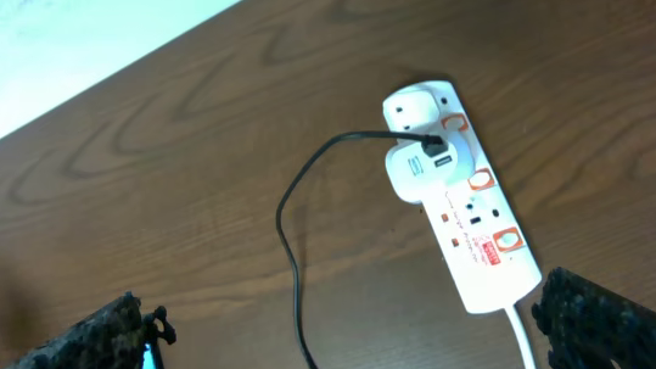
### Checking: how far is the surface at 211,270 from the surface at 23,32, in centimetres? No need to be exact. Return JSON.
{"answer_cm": 34}

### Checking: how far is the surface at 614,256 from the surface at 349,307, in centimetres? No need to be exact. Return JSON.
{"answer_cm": 23}

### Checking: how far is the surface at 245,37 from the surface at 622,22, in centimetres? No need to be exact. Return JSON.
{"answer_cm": 39}

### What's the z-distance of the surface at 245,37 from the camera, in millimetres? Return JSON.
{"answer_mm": 481}

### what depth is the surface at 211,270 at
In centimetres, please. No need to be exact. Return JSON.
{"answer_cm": 45}

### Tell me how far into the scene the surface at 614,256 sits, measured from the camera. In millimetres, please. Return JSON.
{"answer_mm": 319}

